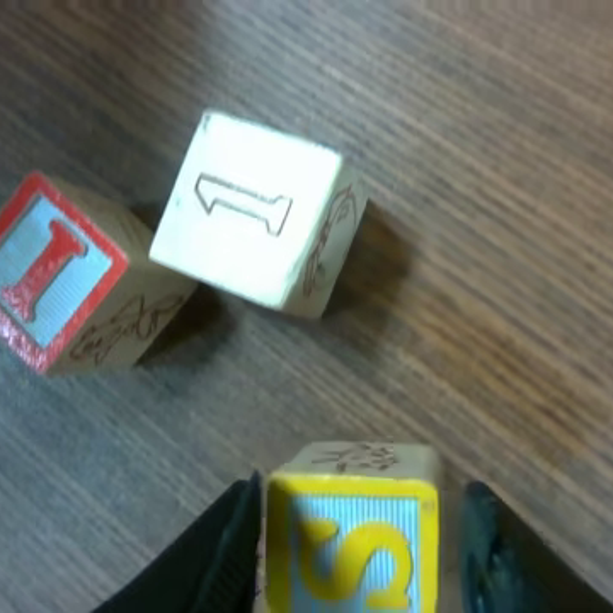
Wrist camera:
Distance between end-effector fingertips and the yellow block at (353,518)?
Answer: From the end effector fingertips to the yellow block at (353,518) it is 1.3 centimetres.
